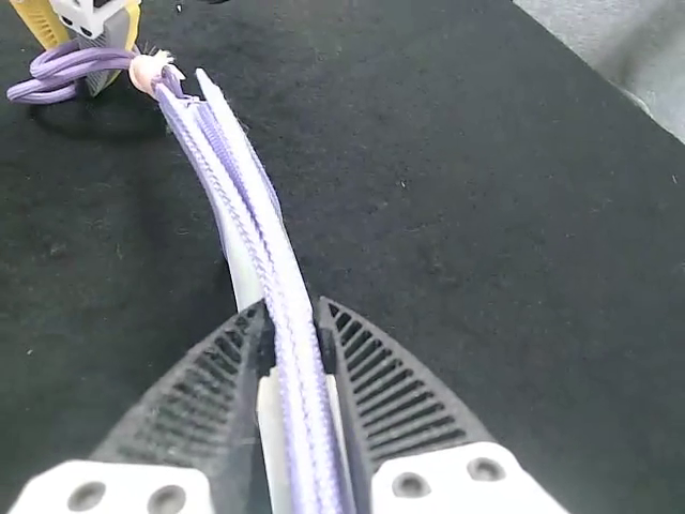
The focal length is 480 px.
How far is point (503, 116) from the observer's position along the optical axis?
378mm

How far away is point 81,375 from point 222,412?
0.532 ft

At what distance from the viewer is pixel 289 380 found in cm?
12.0

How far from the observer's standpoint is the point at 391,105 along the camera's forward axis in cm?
36.1

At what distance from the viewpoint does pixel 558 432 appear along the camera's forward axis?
25.6 cm

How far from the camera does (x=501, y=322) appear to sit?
283mm

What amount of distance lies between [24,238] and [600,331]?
33.0cm

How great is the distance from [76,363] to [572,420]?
0.25m

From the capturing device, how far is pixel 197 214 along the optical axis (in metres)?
0.28

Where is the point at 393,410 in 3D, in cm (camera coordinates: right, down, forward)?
(1.2, 3.2, 9.8)

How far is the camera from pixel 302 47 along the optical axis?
0.38 meters

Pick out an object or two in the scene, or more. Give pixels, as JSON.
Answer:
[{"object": "pouch", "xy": [247, 229]}]

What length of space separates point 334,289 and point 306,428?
0.526 ft

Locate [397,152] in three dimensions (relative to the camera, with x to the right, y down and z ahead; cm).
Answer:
(4.3, -6.9, 33.7)

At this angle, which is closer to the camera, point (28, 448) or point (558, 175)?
point (28, 448)

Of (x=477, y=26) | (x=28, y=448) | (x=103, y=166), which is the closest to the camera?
(x=28, y=448)

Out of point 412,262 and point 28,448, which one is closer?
point 28,448

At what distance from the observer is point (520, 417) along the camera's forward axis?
0.26 m
